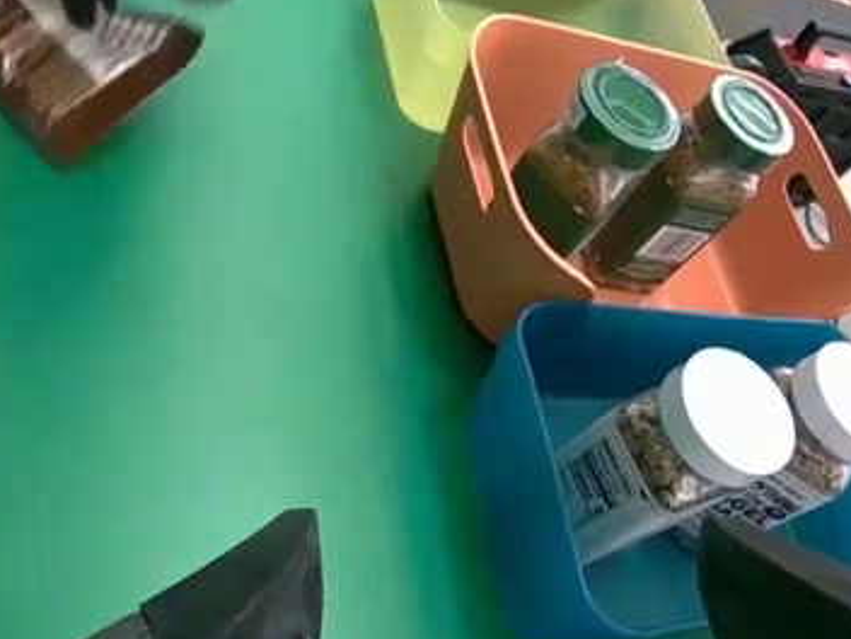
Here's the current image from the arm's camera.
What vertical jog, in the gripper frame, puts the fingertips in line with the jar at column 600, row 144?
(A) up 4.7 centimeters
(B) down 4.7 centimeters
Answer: (A) up 4.7 centimeters
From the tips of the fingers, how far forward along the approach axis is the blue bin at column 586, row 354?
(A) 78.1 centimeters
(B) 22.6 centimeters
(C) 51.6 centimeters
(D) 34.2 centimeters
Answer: (B) 22.6 centimeters
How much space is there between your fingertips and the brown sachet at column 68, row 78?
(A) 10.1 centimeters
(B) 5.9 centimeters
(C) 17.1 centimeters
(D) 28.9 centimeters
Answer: (D) 28.9 centimeters
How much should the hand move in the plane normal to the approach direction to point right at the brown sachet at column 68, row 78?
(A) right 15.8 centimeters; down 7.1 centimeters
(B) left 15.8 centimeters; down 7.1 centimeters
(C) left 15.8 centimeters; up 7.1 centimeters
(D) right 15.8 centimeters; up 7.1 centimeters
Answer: (C) left 15.8 centimeters; up 7.1 centimeters
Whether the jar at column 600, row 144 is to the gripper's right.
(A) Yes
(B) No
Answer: (A) Yes
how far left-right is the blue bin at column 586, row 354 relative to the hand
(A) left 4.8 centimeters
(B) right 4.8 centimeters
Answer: (B) right 4.8 centimeters
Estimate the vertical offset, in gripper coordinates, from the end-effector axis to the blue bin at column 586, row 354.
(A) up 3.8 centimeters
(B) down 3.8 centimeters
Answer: (B) down 3.8 centimeters
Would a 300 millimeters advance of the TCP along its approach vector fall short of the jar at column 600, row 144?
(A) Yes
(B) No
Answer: (B) No
